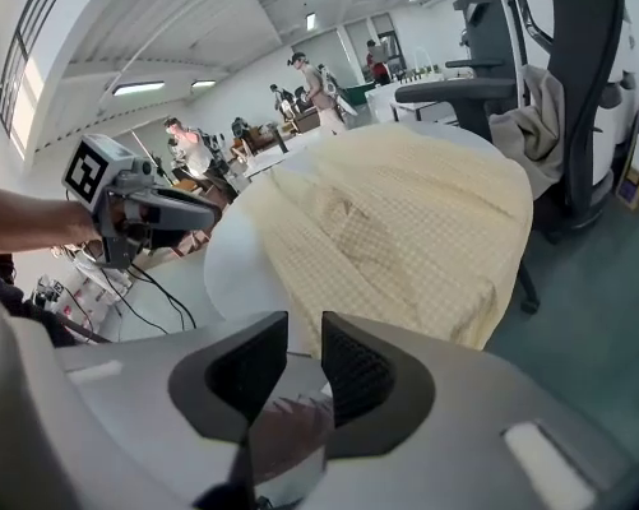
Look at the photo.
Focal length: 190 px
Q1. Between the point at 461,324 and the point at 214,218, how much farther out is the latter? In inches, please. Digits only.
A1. 3.4

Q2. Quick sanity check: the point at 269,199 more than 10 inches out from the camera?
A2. yes

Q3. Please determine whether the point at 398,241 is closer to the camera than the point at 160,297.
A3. yes

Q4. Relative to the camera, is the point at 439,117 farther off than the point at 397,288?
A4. yes

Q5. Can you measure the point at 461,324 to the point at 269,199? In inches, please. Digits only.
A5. 13.0

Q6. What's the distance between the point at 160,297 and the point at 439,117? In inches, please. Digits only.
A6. 112.7

